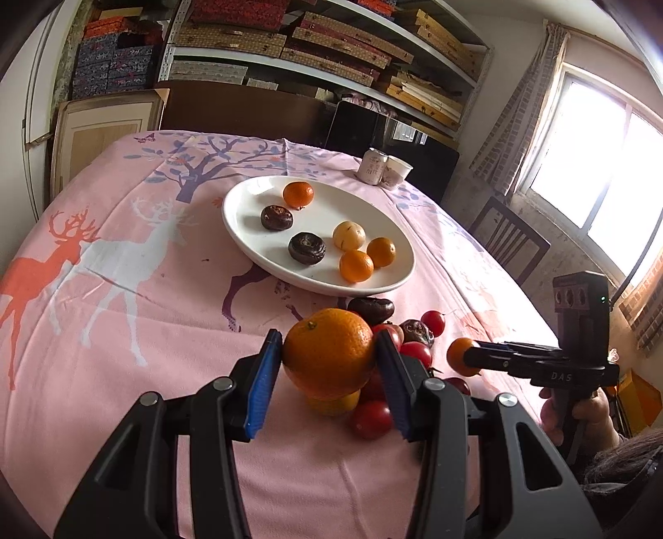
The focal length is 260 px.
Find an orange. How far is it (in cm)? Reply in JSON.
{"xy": [327, 358], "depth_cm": 10.7}
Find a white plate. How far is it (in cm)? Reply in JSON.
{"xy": [332, 206], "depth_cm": 41.8}
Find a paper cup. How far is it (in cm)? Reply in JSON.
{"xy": [397, 169], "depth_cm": 62.6}
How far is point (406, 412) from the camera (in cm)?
6.6
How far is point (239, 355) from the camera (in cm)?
18.4
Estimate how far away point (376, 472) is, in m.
0.136
